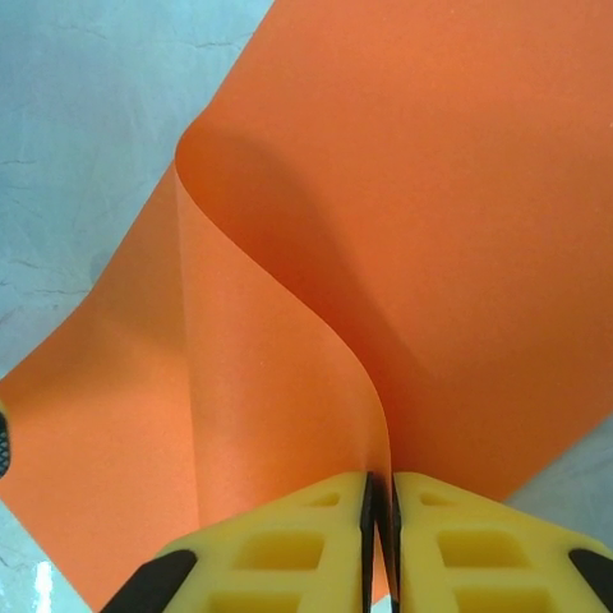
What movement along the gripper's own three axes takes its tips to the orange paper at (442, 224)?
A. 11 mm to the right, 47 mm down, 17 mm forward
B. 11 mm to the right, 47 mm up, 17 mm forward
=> B
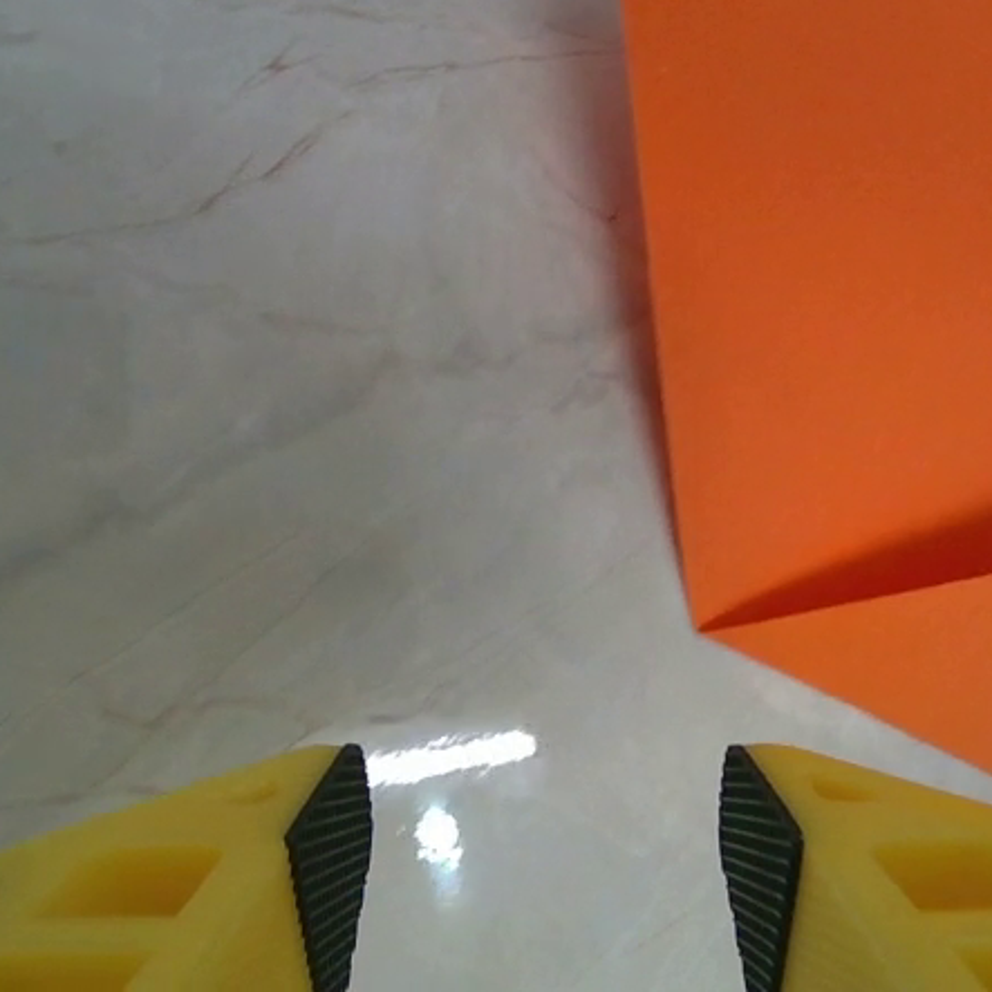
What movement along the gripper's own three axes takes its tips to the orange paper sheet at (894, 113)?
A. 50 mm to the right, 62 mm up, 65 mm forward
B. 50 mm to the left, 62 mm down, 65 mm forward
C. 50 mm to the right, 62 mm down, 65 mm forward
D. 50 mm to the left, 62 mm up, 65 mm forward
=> A
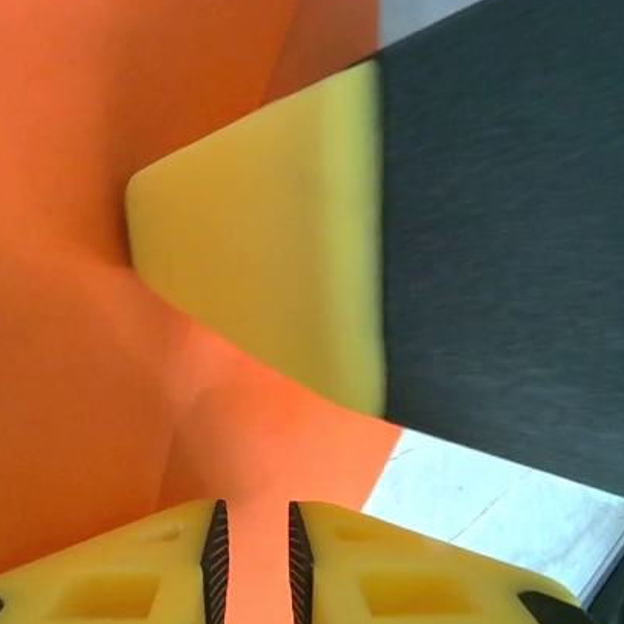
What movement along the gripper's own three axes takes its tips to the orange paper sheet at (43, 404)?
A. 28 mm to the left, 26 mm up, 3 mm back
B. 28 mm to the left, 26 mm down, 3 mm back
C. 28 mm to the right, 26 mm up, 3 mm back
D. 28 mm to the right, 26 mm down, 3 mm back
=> A
